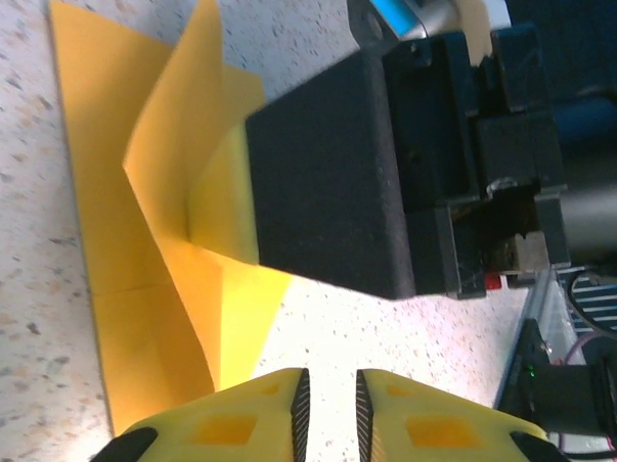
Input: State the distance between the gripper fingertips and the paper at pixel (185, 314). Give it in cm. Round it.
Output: The paper at pixel (185, 314) is located 7 cm from the end effector's fingertips.
